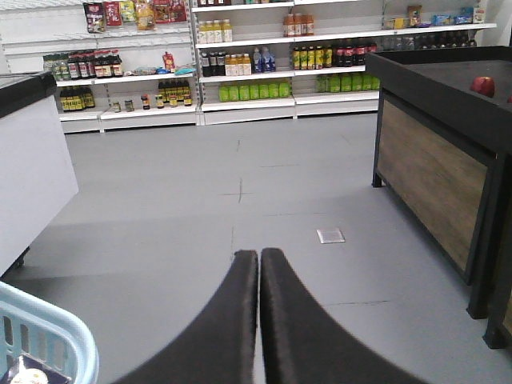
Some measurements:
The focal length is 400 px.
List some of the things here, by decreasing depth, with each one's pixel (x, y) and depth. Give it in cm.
green bottle: [320, 81]; 395.2 cm
green bottle: [334, 86]; 392.0 cm
green bottle: [254, 94]; 390.0 cm
green bottle: [284, 91]; 389.6 cm
green bottle: [346, 79]; 389.3 cm
green bottle: [224, 96]; 389.1 cm
green bottle: [274, 88]; 387.9 cm
green bottle: [263, 89]; 387.8 cm
green bottle: [244, 90]; 386.9 cm
green bottle: [234, 90]; 386.8 cm
red apple: [485, 86]; 128.8 cm
light blue plastic basket: [33, 326]; 33.1 cm

